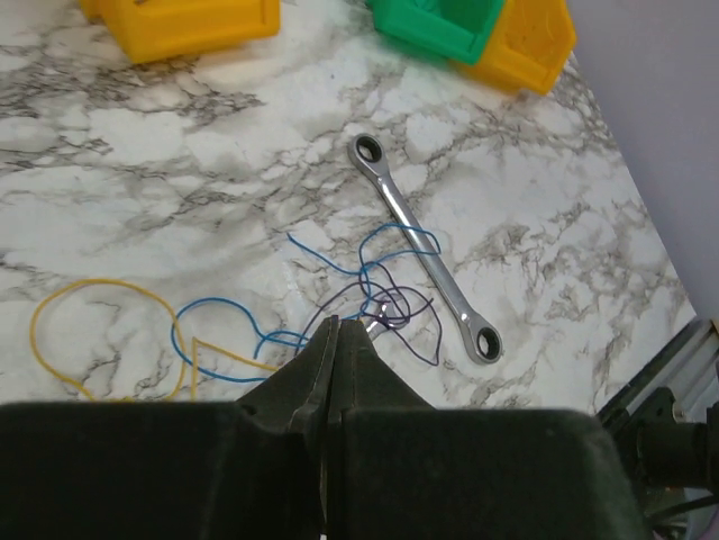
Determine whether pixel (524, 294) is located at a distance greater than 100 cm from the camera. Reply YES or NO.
NO
